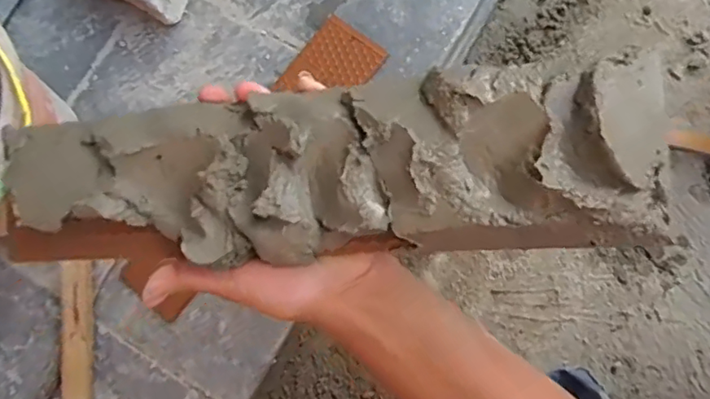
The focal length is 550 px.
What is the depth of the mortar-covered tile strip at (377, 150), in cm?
29.9
